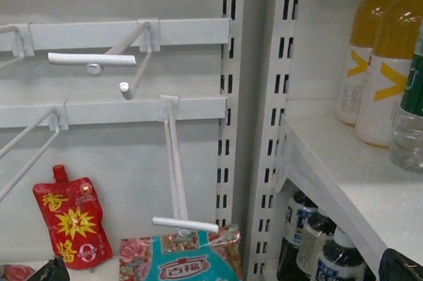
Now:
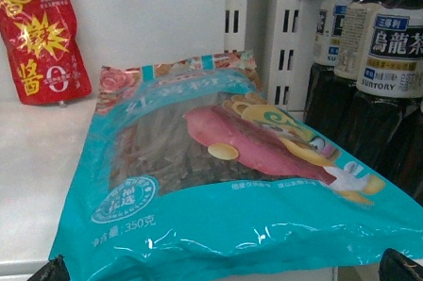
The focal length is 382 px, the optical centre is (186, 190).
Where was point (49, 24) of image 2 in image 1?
[81, 213]
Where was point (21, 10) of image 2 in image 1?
[60, 206]
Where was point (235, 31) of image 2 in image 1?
[224, 206]
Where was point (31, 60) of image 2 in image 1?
[68, 241]
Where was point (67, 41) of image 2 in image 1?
[95, 225]
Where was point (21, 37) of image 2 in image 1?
[60, 224]
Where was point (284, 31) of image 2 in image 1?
[262, 207]
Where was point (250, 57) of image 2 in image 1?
[236, 228]
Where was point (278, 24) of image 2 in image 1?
[257, 202]
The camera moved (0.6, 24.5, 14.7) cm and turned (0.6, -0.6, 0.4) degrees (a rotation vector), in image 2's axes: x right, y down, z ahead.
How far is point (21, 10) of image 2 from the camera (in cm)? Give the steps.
Same point in image 1: (60, 206)
Lens distortion: small
With the camera's turn undone = (60, 206) rotated by (-0.6, 0.6, -0.4) degrees = (64, 211)
Parallax in y = 211 - 10 = 201 px
Pixels from centre = 211 - 190 = 21 px
Depth = (focal length * move down - pixels from centre * move ahead) / parallax = (382 * 24.5 - 21 * 14.7) / 201 = (9359 - 308.7) / 201 = 9050.3 / 201 = 45.0 cm
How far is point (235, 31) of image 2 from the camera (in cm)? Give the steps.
Same point in image 1: (224, 206)
Lens distortion: small
With the camera's turn undone = (224, 206) rotated by (-0.6, 0.6, -0.4) degrees = (228, 210)
Parallax in y = 210 - 31 = 179 px
Pixels from centre = 210 - 190 = 20 px
Depth = (focal length * move down - pixels from centre * move ahead) / parallax = (382 * 24.5 - 20 * 14.7) / 179 = (9359 - 294) / 179 = 9065 / 179 = 50.6 cm
